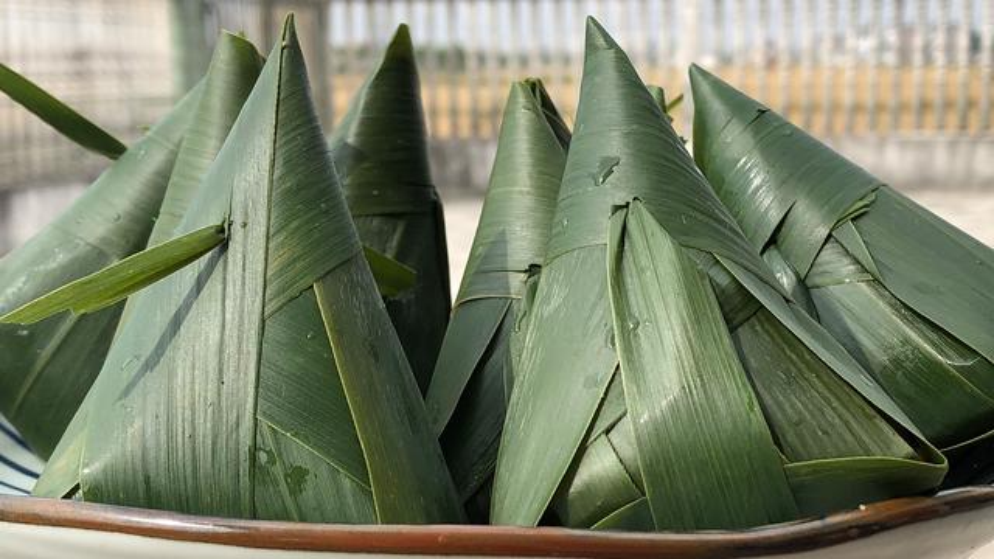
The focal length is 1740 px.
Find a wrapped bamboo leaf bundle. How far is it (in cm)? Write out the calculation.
Pixel: (677, 356)
Edge pixels: (589, 20), (775, 519)
Span in the image = √((775 − 589)² + (519 − 20)²) = 533 px
Physical span ≈ 10.5 cm
Depth = focal length × physical span ÷ span in the image = 1740 × 10.5 ÷ 533 = 34.3 cm
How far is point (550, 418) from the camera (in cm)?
34.6
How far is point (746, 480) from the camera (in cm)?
33.0
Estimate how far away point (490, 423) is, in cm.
38.0
